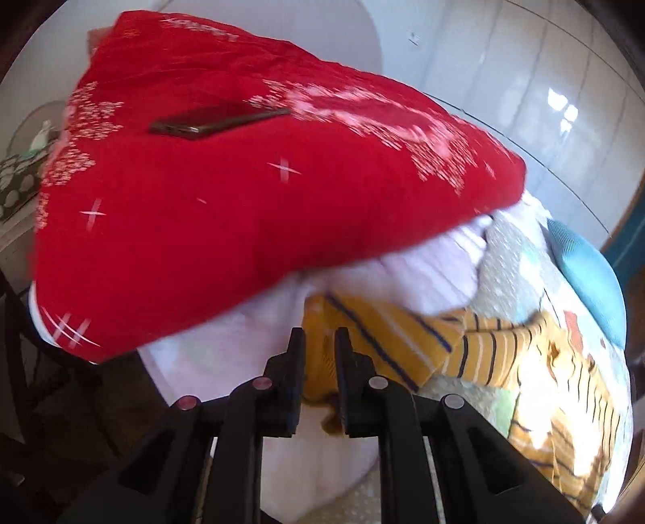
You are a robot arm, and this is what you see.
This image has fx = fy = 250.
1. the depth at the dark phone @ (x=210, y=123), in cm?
16.7 cm
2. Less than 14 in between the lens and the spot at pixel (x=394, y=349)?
Yes
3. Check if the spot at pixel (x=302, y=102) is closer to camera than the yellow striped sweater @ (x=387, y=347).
No
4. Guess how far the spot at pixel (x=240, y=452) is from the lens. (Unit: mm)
44 mm
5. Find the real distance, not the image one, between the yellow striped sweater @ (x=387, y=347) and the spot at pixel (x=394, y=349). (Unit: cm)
0.6 cm
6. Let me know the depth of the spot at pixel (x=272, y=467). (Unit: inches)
5.1 in
